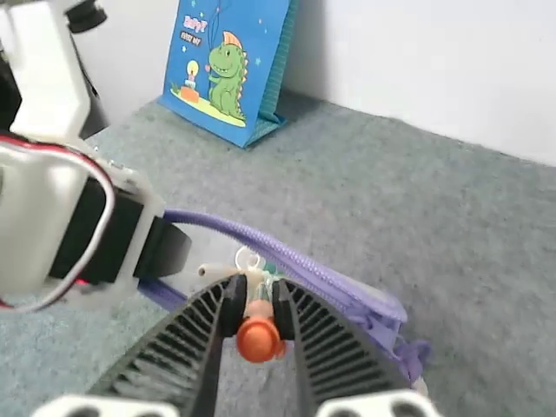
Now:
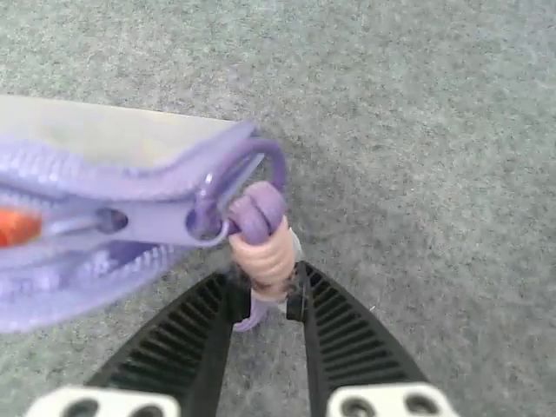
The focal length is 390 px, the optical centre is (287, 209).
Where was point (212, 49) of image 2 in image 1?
[351, 214]
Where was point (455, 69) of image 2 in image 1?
[544, 252]
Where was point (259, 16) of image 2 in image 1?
[387, 196]
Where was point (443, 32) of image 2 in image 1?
[533, 223]
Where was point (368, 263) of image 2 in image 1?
[473, 395]
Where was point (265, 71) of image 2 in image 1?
[390, 234]
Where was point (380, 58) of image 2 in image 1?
[483, 236]
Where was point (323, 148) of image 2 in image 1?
[435, 296]
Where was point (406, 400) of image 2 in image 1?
on the gripper
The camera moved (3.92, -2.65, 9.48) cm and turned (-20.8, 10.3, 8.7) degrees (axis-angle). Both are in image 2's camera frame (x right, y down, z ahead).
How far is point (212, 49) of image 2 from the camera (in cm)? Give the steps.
In image 1: (351, 214)
Lens distortion: small
Without the rotation = (351, 214) rotated by (20.8, -10.3, -8.7) degrees = (270, 63)
Disparity in x = 270 - 212 = 58 px
Pixels from centre = 270 - 287 = -17 px
Depth = (focal length * move right - pixels from centre * move ahead) / disparity = (390 * 3.92 - (-17) * 9.48) / 58 = (1528.8 - (-161.16)) / 58 = 1689.96 / 58 = 29.1 cm
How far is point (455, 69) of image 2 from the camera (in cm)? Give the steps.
In image 1: (544, 252)
Lens distortion: small
Without the rotation = (544, 252) rotated by (20.8, -10.3, -8.7) degrees = (454, 78)
Disparity in y = 78 - 69 = 9 px, too small to triangulate
Depth ≈ 26.9 cm
